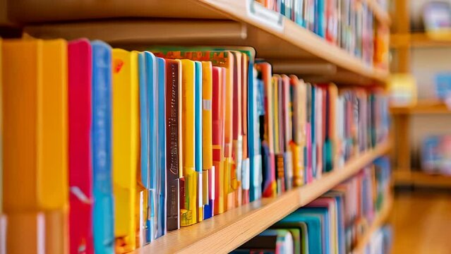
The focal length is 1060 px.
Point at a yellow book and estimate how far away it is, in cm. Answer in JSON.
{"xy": [125, 146], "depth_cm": 128.7}
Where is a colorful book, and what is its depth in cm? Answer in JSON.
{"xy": [143, 159], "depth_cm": 133.2}
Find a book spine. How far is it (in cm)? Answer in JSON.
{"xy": [173, 143], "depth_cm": 144.4}
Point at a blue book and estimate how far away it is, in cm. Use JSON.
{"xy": [152, 139], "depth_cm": 136.6}
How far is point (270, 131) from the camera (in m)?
1.904
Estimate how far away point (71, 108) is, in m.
1.162
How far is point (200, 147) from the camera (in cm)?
152.3
